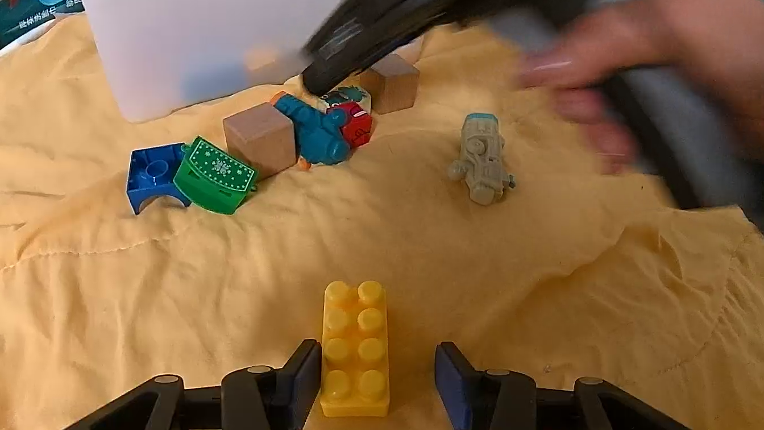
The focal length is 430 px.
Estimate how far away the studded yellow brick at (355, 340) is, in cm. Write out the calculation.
Actual size ≈ 4.7 cm
Edges: (355, 285), (355, 417)
Size in pixels = 417 - 285 = 132 px
Depth = focal length × actual size / size in pixels = 430 × 4.7 / 132 = 15.3 cm
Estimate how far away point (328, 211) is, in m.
0.21
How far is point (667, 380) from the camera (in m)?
0.16
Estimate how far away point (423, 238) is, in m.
0.20
